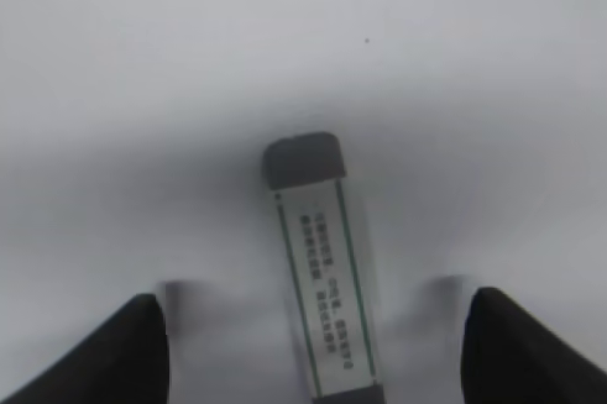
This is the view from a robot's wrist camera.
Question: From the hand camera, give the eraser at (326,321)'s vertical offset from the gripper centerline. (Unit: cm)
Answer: up: 0.5

